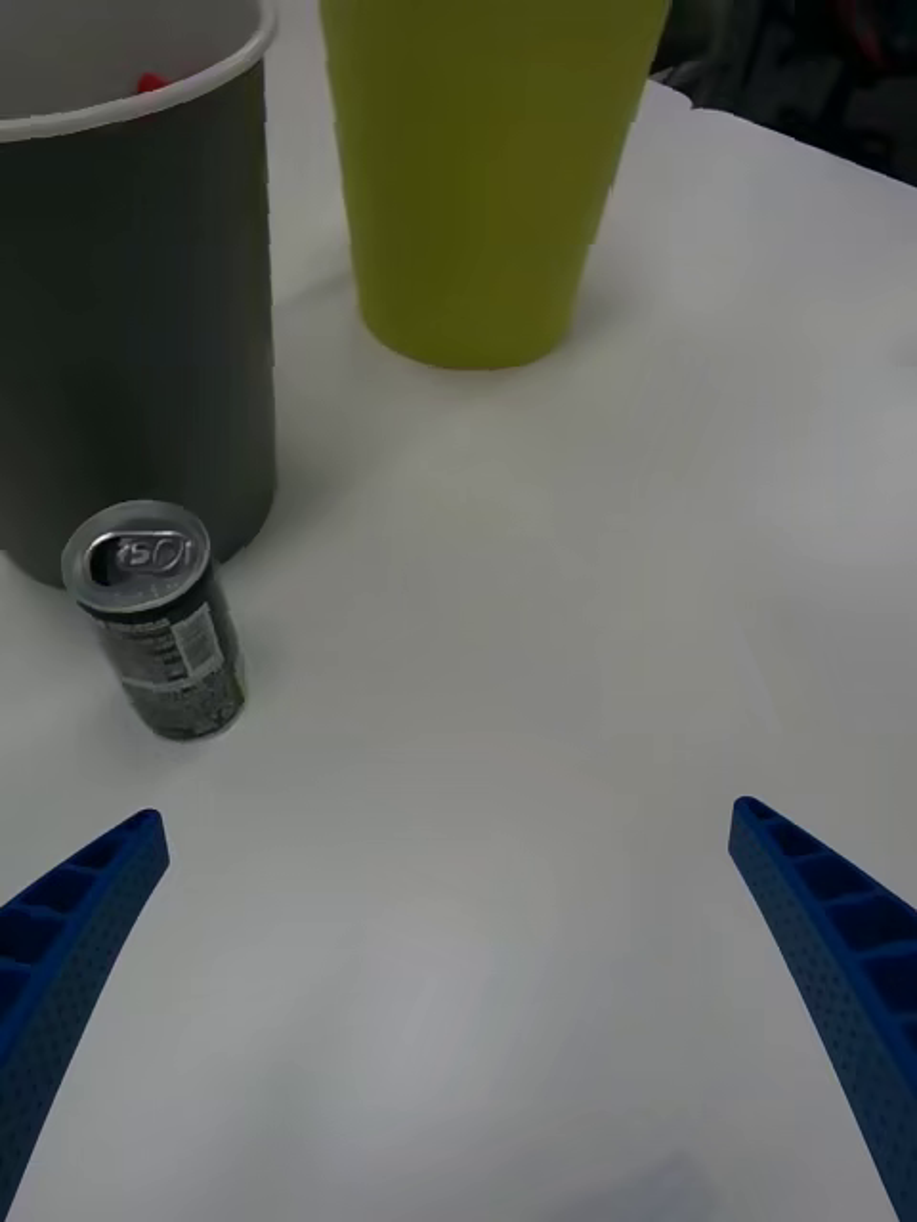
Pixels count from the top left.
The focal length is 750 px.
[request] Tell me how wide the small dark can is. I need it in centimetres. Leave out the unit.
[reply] 4.9
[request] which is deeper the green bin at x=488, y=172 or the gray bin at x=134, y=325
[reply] green bin
